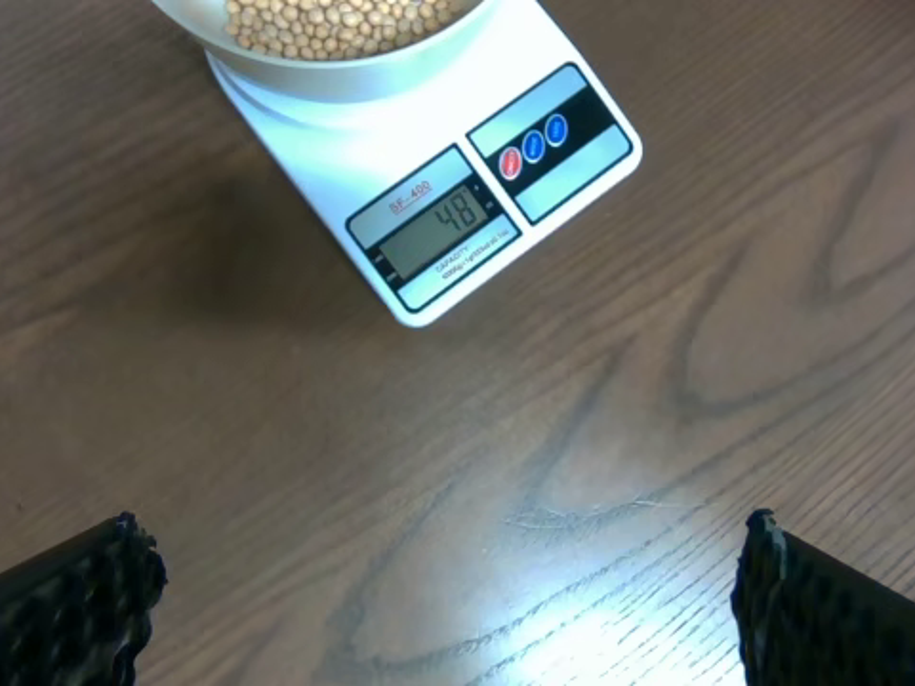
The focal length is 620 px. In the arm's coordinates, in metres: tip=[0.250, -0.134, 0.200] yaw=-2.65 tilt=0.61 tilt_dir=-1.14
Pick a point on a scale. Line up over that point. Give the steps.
Scale: at (441, 172)
Spot straight below the gripper: (432, 478)
Error right in the picture ≈ 0.001 m
Error up in the picture ≈ 0.144 m
Picture right, in the arm's axes = (cos(yaw), sin(yaw)) = (cos(-2.65), sin(-2.65)) = (-0.882, -0.472)
Picture up, in the arm's axes = (-sin(yaw), cos(yaw)) = (0.472, -0.882)
Move = error right · picture right + error up · picture up = 0.001 · (-0.882, -0.472) + 0.144 · (0.472, -0.882) = (0.067, -0.127) m
New position = tip + move = (0.250, -0.134) + (0.067, -0.127) = (0.317, -0.261) m
Length of the move = √(0.067² + (-0.127)²) = 0.144 m
Lined up before moving (within 0.02 m)? 0.144 ≥ 0.02, so no
